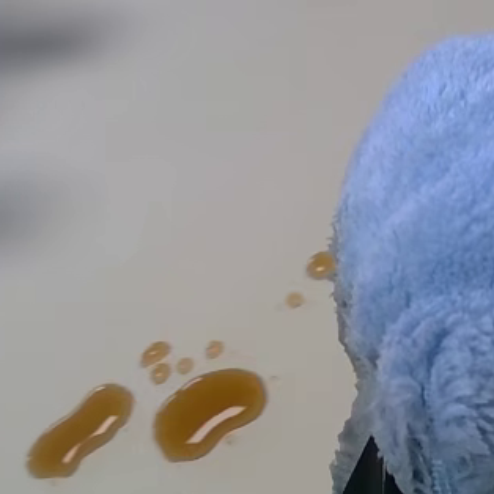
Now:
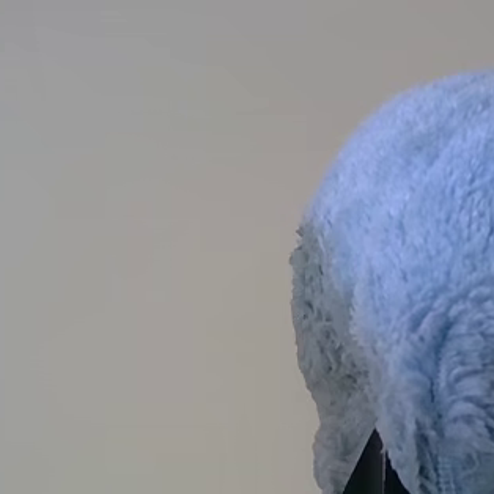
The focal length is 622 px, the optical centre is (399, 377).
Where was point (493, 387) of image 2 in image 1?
moved
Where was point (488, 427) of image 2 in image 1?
moved
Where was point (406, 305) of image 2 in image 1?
moved
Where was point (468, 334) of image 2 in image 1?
moved
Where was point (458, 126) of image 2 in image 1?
moved
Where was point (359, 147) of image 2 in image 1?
moved
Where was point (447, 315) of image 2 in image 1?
moved
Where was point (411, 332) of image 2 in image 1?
moved
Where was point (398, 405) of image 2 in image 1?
moved
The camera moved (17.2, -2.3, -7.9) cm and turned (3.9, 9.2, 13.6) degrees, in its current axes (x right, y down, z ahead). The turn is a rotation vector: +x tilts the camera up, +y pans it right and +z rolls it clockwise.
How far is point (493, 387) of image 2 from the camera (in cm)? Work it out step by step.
Same point in image 1: it moved, so can't triangulate
Estimated depth: about 8.1 cm
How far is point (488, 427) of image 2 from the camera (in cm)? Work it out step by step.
Same point in image 1: it moved, so can't triangulate
Estimated depth: about 8.0 cm
